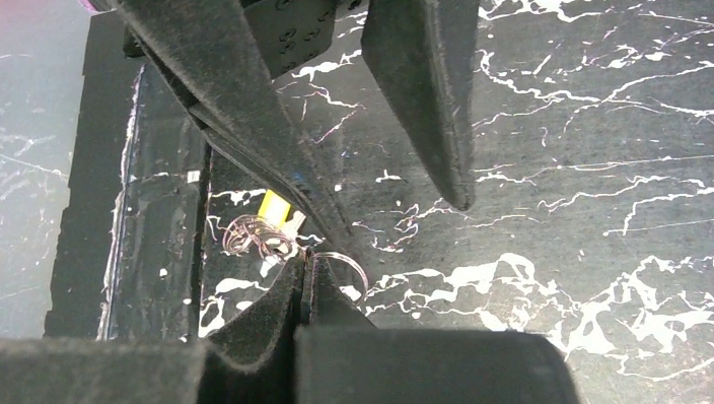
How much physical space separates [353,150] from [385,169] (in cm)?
2.7

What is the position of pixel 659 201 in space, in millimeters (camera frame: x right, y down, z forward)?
(175, 0, 265)

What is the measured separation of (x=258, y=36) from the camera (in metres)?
0.134

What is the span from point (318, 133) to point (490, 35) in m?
0.138

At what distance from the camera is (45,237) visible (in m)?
0.332

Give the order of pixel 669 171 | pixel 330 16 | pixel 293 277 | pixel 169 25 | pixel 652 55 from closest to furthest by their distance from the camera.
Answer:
pixel 169 25
pixel 293 277
pixel 330 16
pixel 669 171
pixel 652 55

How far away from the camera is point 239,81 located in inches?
4.01

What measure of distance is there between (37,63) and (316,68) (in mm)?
276

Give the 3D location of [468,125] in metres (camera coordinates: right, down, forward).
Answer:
(0.035, -0.024, 0.142)

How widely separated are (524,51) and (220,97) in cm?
26.5

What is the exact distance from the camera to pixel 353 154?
1.009ft

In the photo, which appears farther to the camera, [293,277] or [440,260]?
[440,260]

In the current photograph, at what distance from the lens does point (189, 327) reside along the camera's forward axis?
29.3cm

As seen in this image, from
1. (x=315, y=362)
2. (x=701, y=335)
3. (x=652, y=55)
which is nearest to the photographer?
(x=315, y=362)

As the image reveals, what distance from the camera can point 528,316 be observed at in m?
0.258

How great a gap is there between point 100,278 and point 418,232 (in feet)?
0.764

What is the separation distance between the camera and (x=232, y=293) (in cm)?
29.2

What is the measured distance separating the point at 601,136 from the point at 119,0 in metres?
0.283

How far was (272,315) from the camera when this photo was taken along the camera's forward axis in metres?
0.091

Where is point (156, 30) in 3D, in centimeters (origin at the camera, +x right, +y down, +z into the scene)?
(-3.9, -3.3, 8.3)

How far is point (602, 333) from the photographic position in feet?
0.816

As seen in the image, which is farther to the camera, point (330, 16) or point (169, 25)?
point (330, 16)

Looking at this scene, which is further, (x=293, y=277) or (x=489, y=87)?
(x=489, y=87)
